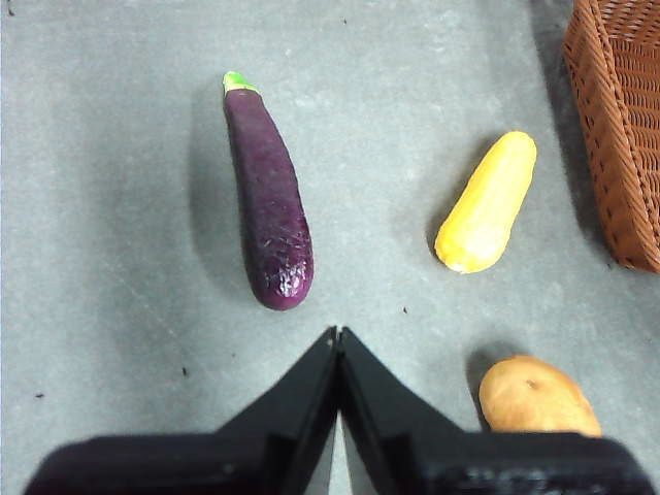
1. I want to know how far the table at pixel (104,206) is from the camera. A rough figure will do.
289 mm.
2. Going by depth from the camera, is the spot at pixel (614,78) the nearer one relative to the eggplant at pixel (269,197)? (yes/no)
No.
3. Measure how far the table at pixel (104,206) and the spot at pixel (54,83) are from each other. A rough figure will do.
92 mm.
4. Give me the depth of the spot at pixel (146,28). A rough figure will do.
336 mm.
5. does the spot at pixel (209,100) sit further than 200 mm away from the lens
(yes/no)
Yes.
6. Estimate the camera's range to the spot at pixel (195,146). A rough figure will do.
319 mm.
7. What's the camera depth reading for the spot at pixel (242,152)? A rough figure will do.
301 mm.
